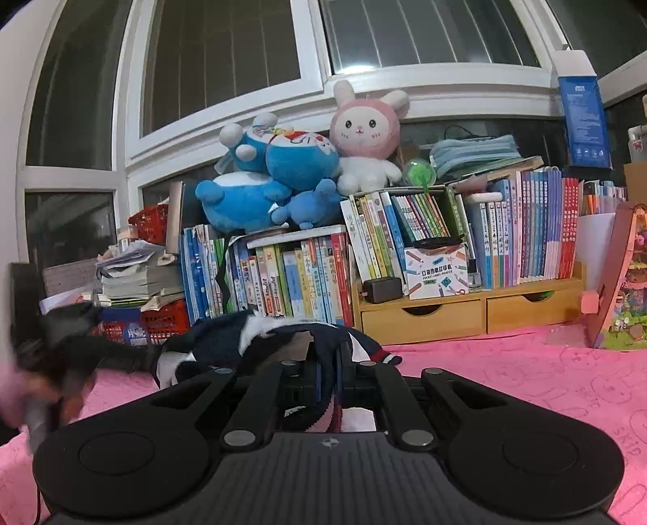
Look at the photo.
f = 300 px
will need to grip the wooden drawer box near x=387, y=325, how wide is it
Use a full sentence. The span of the wooden drawer box near x=387, y=325 from edge to edge is 6.6 cm.
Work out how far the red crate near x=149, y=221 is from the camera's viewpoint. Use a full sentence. In camera coordinates, the red crate near x=149, y=221 has a depth of 60.6 cm.
